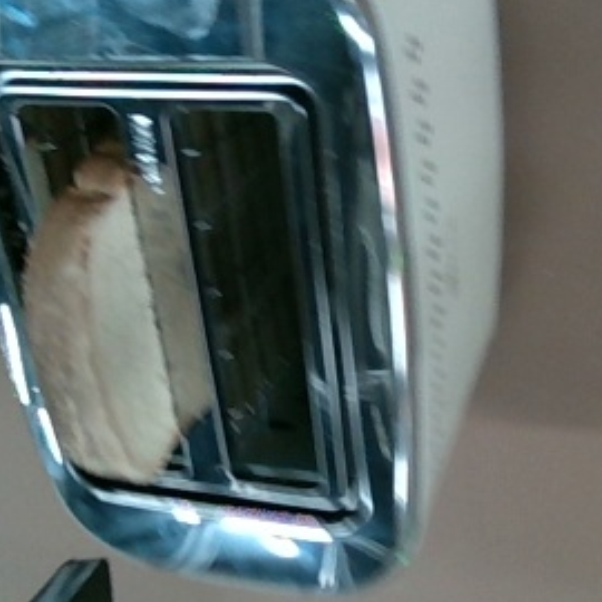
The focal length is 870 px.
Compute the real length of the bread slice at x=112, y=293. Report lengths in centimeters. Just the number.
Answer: 10.3
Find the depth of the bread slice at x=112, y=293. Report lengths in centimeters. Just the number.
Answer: 25.5
